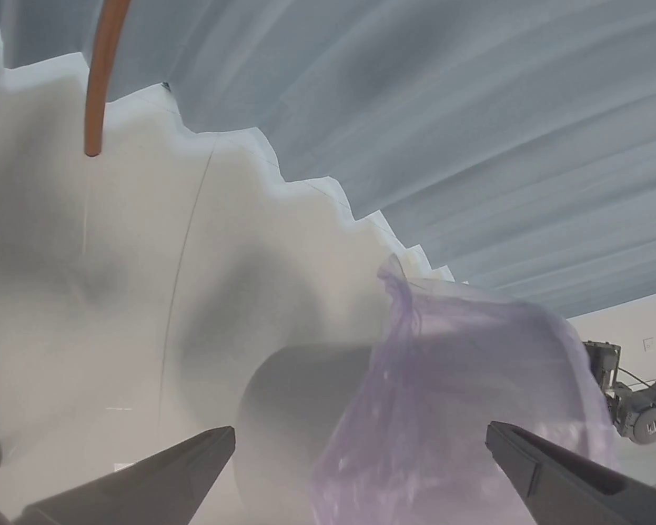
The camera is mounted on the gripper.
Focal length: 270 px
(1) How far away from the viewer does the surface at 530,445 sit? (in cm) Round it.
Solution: 6 cm
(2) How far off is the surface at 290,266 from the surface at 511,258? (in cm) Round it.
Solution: 83 cm
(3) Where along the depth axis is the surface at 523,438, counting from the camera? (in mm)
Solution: 61 mm
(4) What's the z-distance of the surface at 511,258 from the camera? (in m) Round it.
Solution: 0.88 m
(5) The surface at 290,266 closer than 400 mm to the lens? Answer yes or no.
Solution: no
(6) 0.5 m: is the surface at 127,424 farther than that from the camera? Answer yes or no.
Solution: no
